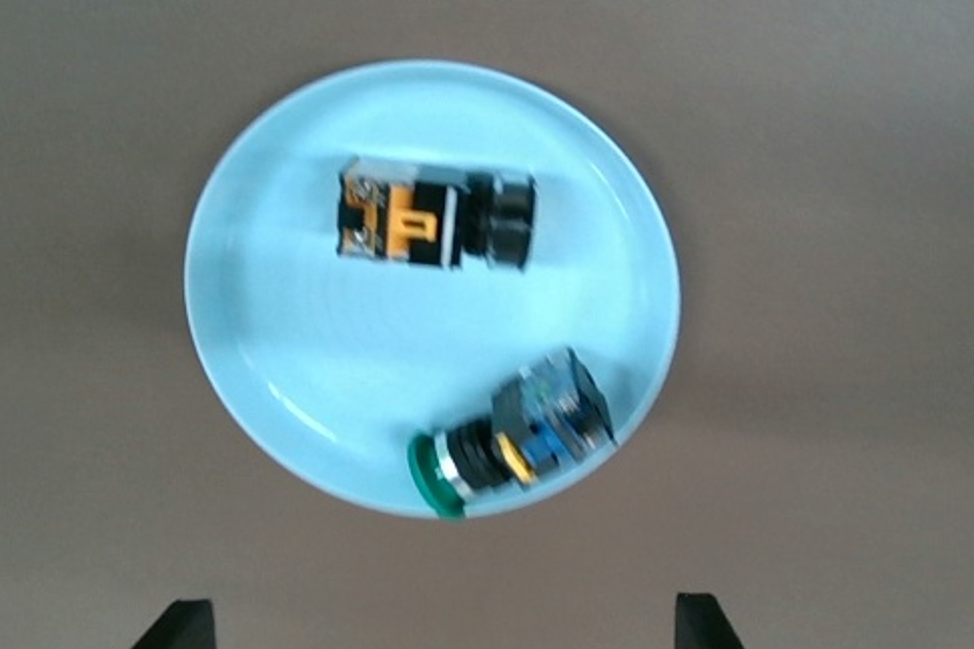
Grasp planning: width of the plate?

About 7.3 in

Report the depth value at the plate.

About 12.1 in

